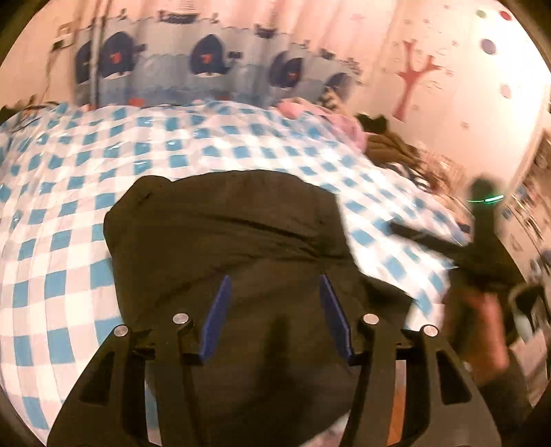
Measure how far the curtain @ (214, 69) and the pink cloth @ (331, 117) are from each other. Answer in inches. Just the number.
26.6
What is the distance between the camera and the pink cloth @ (331, 117)? Answer in inches. Just the number.
41.0
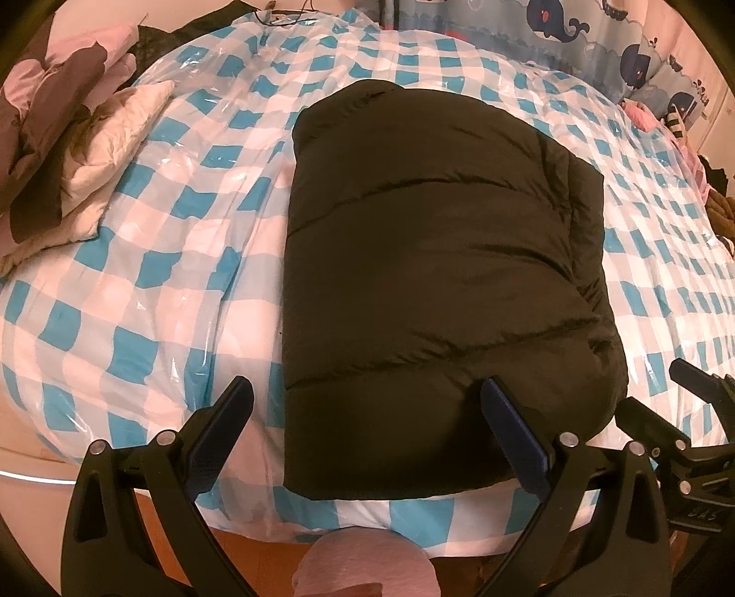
Measure how far the dark puffer jacket @ (437, 285) and the blue-and-white checked bed @ (152, 285) are from each other. Answer in inches. Just the number.
11.5
What is the distance between the camera and the surface at (447, 430)? Answer in inches. Just the number.
4.5
